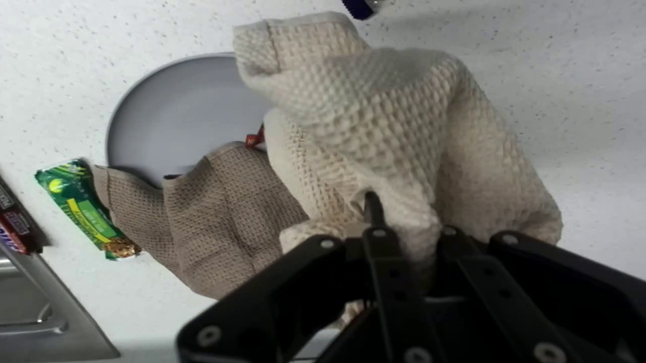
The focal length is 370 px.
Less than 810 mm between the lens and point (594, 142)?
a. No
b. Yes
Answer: b.
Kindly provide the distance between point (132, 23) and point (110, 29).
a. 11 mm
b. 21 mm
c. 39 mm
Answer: b.
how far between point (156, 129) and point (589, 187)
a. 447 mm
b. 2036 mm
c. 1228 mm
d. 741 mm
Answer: a.
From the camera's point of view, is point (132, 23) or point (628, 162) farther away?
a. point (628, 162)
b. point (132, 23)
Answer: a.
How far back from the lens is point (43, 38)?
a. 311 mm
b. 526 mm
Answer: a.
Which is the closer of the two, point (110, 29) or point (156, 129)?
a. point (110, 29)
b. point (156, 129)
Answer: a.
